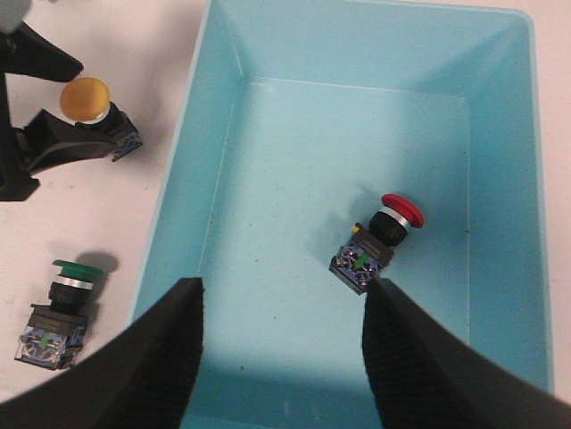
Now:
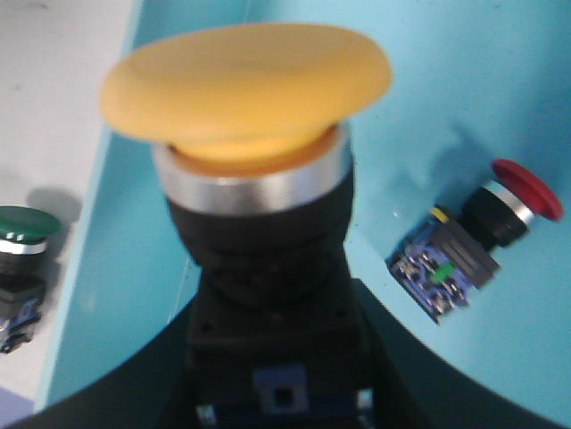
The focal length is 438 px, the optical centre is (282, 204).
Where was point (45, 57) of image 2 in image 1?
[93, 168]
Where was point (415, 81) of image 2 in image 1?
[332, 162]
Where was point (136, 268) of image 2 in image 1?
[171, 268]
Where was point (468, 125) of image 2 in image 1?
[367, 183]
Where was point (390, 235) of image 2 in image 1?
[330, 254]
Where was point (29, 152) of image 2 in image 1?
[79, 228]
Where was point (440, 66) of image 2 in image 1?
[345, 153]
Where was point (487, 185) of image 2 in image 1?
[381, 209]
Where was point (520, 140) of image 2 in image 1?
[398, 189]
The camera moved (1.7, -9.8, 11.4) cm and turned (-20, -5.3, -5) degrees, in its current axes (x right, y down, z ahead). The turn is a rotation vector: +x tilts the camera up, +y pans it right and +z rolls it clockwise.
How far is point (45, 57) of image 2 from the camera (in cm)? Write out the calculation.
In image 1: (93, 168)
Lens distortion: small
With the camera's turn undone = (93, 168) rotated by (20, 5.3, 5) degrees = (134, -9)
Parallax in x = 134 - 45 = 89 px
Pixels from centre = 134 - 282 = -148 px
Depth = (focal length * move right - pixels from centre * move ahead) / parallax = (438 * 1.7 - (-148) * 11.4) / 89 = (744.6 - (-1687.2)) / 89 = 2431.8 / 89 = 27.3 cm
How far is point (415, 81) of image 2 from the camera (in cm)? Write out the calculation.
In image 1: (332, 162)
Lens distortion: small
With the camera's turn undone = (332, 162) rotated by (20, 5.3, 5) degrees = (392, 0)
Parallax in y = 0 - 81 = -81 px
Pixels from centre = 0 - 204 = -204 px
Depth = (focal length * move down - pixels from centre * move ahead) / parallax = (438 * (-9.8) - (-204) * 11.4) / (-81) = (-4292.4 - (-2325.6)) / (-81) = -1966.8 / (-81) = 24.3 cm
